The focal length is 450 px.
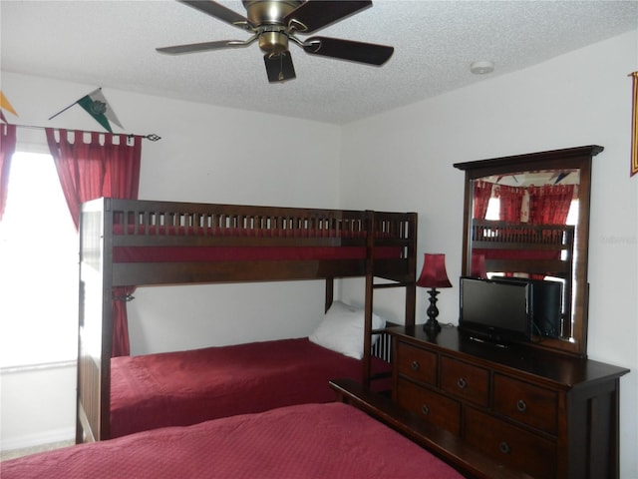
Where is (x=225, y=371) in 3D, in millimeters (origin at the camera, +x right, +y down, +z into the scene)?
(-612, 867, 2965)

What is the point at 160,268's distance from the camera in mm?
2387

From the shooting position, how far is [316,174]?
4355 millimetres

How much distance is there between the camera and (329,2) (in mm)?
1389

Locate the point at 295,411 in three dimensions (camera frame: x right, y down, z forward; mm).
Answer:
(-100, 735, 1931)

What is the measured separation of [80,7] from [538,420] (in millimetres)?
2828

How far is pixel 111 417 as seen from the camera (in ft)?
7.61

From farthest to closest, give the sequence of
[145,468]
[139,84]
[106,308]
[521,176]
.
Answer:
1. [139,84]
2. [521,176]
3. [106,308]
4. [145,468]

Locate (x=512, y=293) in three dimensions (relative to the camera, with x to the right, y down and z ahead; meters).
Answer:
(1.09, 0.31, 2.55)

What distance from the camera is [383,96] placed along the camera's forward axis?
3416 mm

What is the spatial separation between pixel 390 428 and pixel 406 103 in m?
2.57

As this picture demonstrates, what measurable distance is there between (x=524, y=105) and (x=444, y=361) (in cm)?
161

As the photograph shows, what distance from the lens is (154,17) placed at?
215 cm

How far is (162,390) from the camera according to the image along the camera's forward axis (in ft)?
8.51

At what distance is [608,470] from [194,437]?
1948mm

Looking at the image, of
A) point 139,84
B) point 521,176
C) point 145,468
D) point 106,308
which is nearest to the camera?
point 145,468

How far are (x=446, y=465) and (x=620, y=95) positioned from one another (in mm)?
1970

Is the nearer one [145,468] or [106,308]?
[145,468]

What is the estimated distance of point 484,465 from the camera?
1.51 m

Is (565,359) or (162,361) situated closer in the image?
(565,359)

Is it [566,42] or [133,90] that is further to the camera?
[133,90]

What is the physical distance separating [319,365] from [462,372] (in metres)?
1.02

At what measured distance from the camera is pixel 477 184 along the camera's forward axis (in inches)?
118
